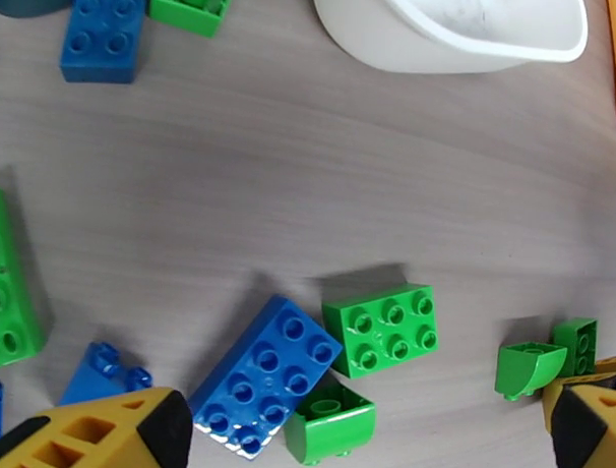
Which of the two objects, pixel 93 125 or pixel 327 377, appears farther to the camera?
pixel 327 377

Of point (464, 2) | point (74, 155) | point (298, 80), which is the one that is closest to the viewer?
point (74, 155)

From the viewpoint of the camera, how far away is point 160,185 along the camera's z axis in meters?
0.163

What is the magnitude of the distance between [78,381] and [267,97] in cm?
13.9

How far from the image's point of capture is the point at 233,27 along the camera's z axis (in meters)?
0.176

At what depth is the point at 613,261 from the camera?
302 millimetres

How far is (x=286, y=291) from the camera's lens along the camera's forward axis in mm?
183

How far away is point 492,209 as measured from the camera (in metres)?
0.237

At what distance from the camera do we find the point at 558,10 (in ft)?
0.652

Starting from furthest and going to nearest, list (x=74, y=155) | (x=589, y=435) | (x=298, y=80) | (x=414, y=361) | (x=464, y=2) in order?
(x=464, y=2) > (x=414, y=361) > (x=298, y=80) > (x=74, y=155) > (x=589, y=435)

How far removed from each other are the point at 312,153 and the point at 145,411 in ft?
0.452

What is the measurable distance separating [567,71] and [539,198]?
0.129 m

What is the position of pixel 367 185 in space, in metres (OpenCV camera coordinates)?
(0.028, -0.023, 0.202)

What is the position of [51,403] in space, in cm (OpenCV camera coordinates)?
(-10.8, 6.9, 13.9)

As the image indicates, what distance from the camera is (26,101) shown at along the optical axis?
0.139 metres

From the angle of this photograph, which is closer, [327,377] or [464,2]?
[327,377]

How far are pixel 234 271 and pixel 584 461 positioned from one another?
0.144m

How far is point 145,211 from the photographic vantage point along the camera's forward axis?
161 mm

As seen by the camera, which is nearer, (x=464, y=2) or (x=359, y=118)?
(x=359, y=118)

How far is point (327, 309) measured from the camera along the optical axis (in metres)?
0.182

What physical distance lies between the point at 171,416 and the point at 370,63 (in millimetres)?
174

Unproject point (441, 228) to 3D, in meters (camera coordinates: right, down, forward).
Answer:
(0.070, -0.003, 0.219)

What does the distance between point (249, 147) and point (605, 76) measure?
35.9cm
